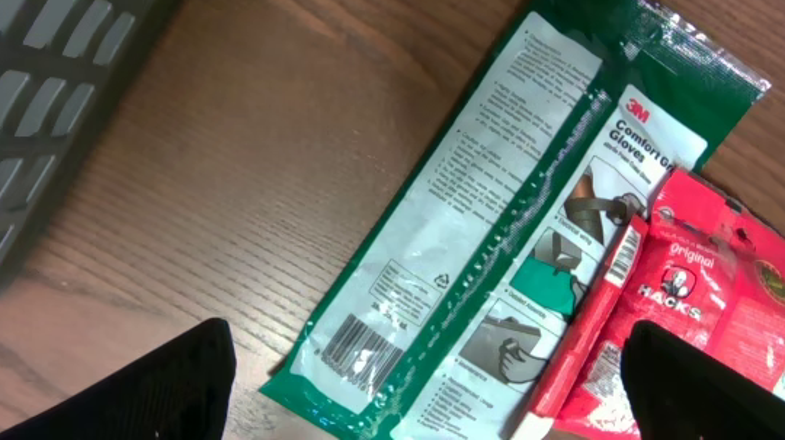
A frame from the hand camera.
### Which side of the white barcode at pixel x=361, y=355, right or left, should a spoon go if it must sit between the white barcode at pixel x=361, y=355 and the red snack packet at pixel x=720, y=282 in the picture?
right

### To find the white barcode at pixel x=361, y=355 in the image after spotting the red snack packet at pixel x=720, y=282, should I look left or right?
left

